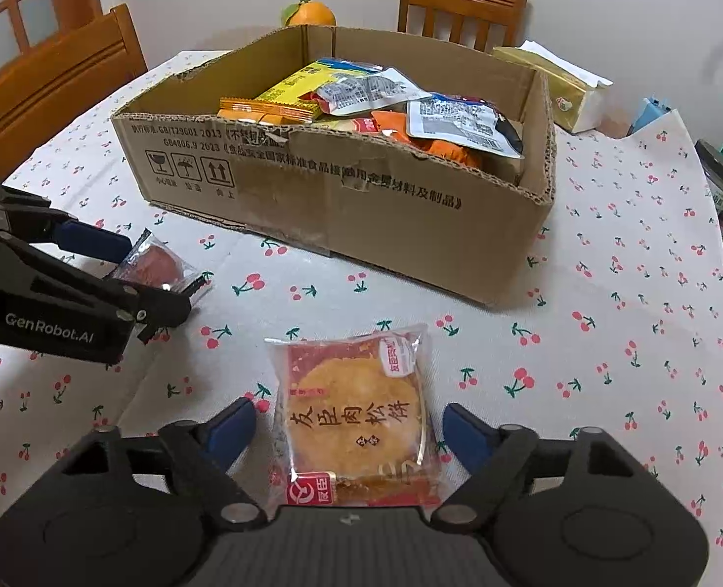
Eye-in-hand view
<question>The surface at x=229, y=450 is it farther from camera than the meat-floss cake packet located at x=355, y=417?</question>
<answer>No</answer>
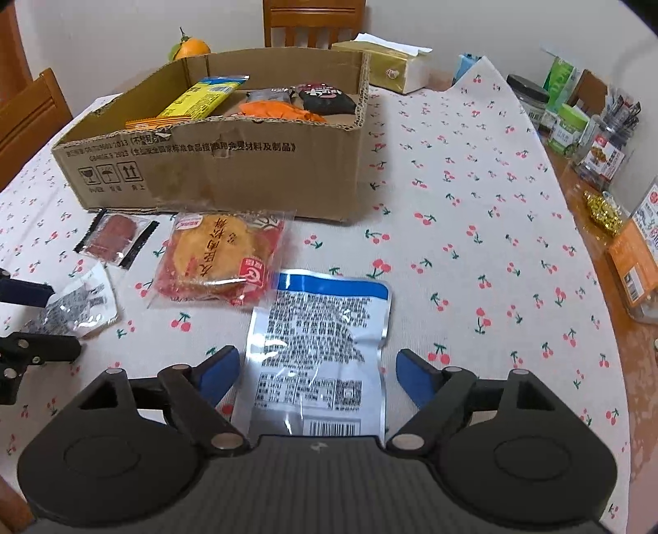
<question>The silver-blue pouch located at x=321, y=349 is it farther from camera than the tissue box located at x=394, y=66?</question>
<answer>No</answer>
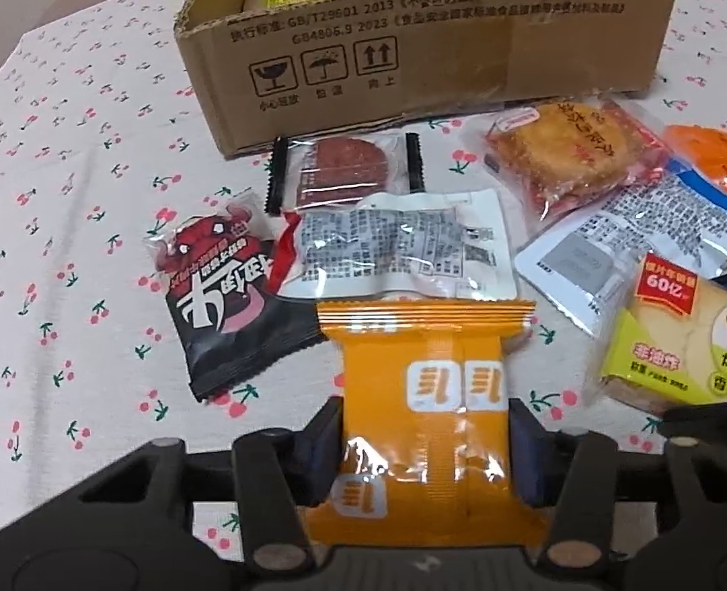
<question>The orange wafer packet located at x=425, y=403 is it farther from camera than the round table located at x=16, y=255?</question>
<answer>No</answer>
